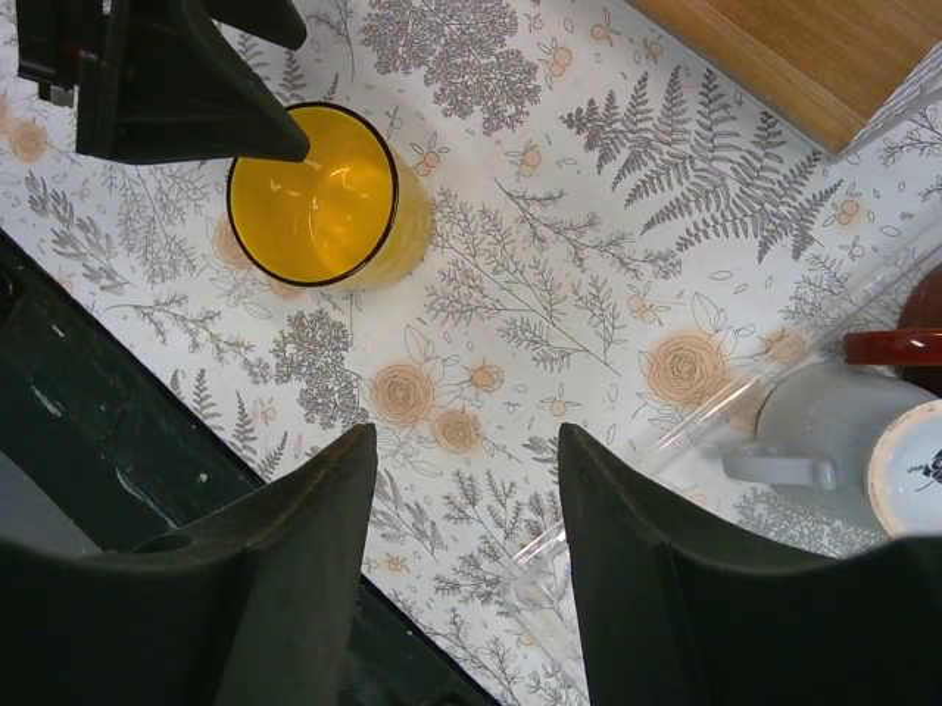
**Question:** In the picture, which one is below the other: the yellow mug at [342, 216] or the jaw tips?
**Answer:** In the picture, the jaw tips are below the yellow mug at [342, 216].

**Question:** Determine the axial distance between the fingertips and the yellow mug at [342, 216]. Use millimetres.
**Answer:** I'd say 209 millimetres.

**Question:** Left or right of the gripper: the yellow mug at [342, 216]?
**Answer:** Going by the photo, left.

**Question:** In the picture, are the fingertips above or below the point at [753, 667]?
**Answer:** The fingertips appear above the point at [753, 667] in the picture.

